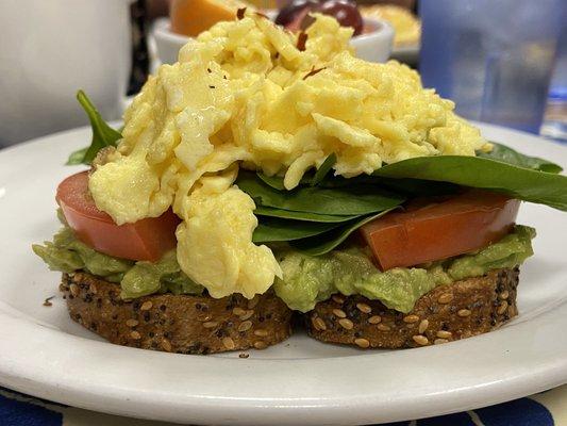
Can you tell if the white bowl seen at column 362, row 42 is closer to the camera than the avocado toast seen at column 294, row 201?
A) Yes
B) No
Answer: B) No
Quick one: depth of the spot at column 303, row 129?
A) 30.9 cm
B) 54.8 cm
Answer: A) 30.9 cm
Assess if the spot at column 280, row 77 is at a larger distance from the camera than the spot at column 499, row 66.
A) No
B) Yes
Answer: A) No
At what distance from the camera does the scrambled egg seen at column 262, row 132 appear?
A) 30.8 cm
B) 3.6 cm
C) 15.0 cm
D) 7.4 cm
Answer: A) 30.8 cm
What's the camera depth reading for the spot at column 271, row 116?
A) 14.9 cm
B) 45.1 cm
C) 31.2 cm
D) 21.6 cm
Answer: C) 31.2 cm
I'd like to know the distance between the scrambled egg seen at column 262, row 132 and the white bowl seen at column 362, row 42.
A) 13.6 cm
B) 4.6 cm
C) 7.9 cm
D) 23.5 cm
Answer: D) 23.5 cm
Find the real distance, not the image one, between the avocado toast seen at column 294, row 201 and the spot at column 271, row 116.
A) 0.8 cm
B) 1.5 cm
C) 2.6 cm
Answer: C) 2.6 cm
